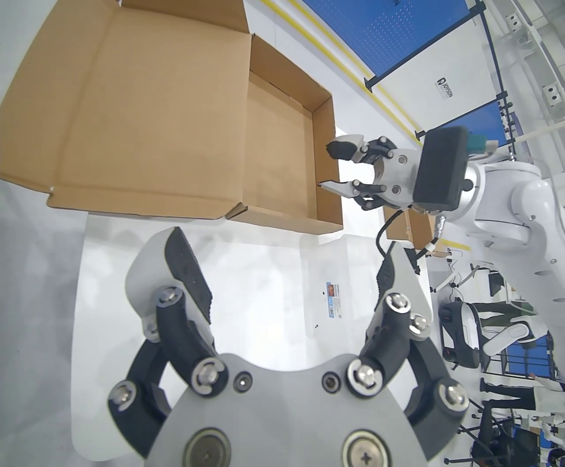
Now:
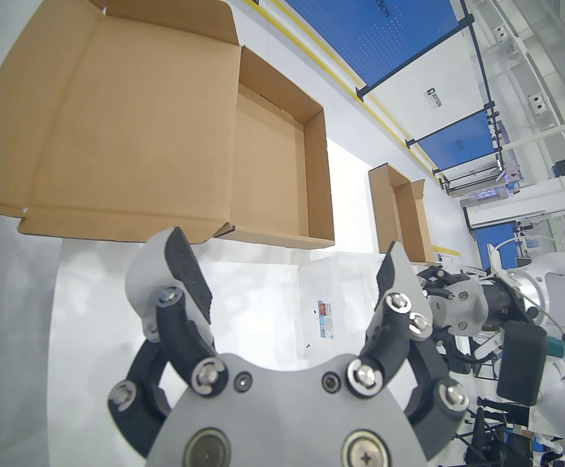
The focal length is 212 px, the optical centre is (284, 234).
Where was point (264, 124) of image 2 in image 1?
[273, 111]
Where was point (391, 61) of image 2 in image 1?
[401, 50]
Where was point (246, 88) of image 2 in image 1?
[256, 76]
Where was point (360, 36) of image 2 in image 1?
[369, 25]
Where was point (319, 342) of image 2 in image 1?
[327, 322]
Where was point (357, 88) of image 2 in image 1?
[366, 79]
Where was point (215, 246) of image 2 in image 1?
[228, 227]
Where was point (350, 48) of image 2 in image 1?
[359, 37]
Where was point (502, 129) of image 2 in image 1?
[516, 120]
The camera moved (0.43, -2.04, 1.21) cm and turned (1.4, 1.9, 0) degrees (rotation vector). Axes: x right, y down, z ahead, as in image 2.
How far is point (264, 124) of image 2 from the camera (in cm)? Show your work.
In image 1: (273, 111)
Lens distortion: small
With the camera's turn undone = (273, 111) rotated by (-1.4, -1.9, 0) degrees = (266, 118)
Disparity in y = 118 - 124 = -6 px, too small to triangulate
Depth by eye ≈ 43.4 cm
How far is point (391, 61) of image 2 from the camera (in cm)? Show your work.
In image 1: (401, 50)
Lens distortion: too large to triangulate
Depth by eye ≈ 221.8 cm
